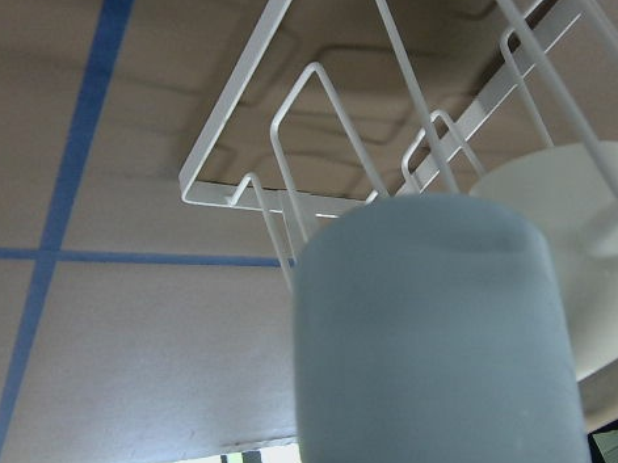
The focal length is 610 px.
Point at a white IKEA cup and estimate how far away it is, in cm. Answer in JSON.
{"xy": [434, 367], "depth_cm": 11.1}
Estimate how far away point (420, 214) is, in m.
0.12
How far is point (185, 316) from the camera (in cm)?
41.6
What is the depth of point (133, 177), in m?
0.29
